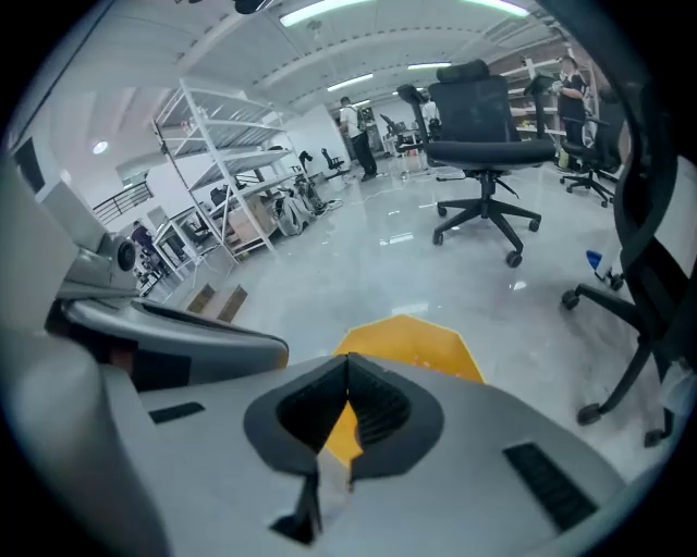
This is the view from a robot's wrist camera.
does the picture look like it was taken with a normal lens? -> no, it has a strong fisheye distortion with dark, rounded corners.
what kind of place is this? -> it looks like an indoor workshop or office space with shelving and rolling chairs.
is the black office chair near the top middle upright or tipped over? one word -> upright
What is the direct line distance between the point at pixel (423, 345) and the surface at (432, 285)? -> 438 mm
